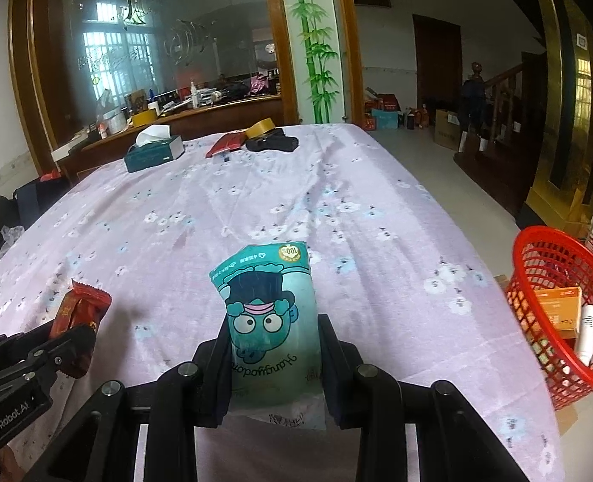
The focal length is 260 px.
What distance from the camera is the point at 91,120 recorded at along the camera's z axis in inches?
38.81

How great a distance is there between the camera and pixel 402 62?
3.359 meters

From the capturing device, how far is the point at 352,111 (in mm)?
896

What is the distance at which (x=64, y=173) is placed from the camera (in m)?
0.945

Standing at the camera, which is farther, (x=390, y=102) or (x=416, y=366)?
(x=390, y=102)

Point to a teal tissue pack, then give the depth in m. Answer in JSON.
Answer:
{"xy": [268, 303], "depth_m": 0.103}

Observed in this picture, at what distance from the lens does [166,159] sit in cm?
56.5

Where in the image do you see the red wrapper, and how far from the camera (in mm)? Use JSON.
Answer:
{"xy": [81, 306], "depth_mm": 132}

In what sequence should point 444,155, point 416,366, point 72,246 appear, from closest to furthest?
1. point 416,366
2. point 72,246
3. point 444,155

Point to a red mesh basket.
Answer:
[534, 256]

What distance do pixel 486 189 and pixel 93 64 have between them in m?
3.080

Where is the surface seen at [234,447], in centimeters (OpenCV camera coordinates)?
(-3.2, 11.7, 11.0)

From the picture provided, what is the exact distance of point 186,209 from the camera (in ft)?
1.152

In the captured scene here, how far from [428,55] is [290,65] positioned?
4160 mm

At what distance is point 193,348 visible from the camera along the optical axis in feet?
0.554

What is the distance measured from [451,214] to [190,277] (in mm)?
1936

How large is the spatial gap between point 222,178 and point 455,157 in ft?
10.028

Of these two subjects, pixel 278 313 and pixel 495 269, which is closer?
pixel 278 313

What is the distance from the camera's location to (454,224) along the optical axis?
0.266 meters

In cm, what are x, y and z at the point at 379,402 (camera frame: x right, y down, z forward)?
(2.4, 4.5, 6.1)
